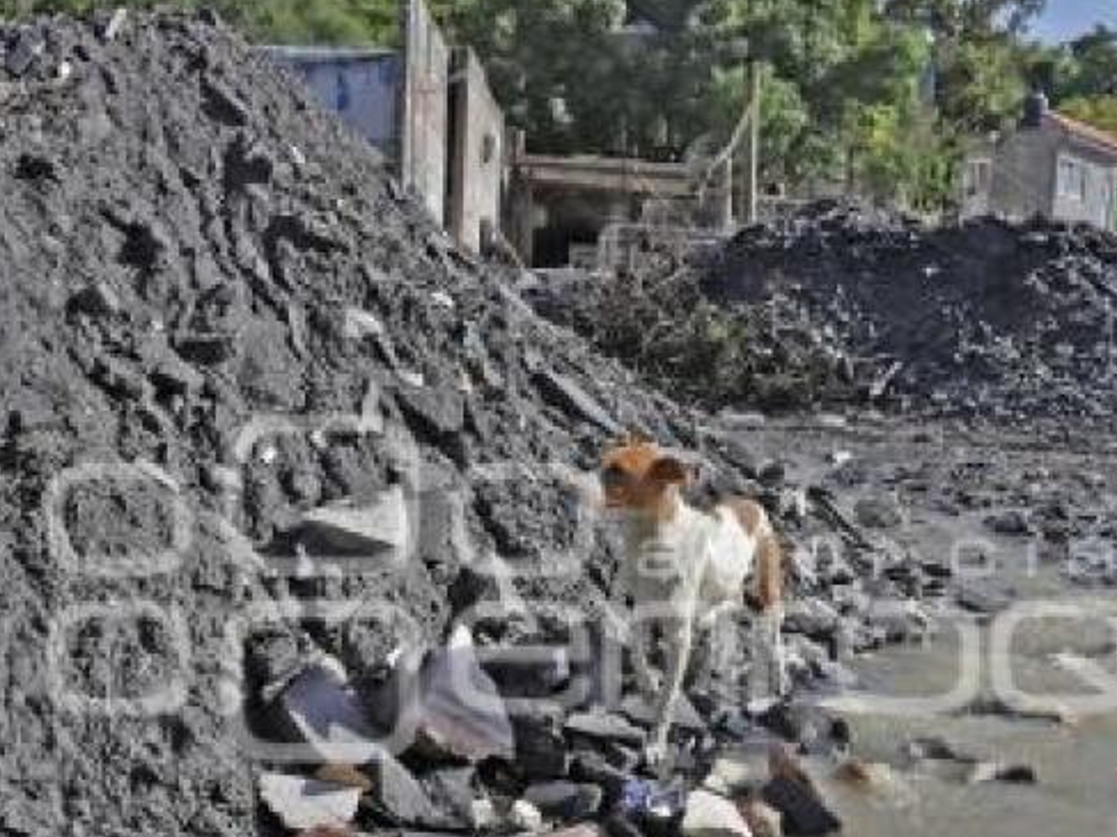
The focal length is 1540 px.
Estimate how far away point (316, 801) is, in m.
4.730
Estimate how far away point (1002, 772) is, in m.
5.938
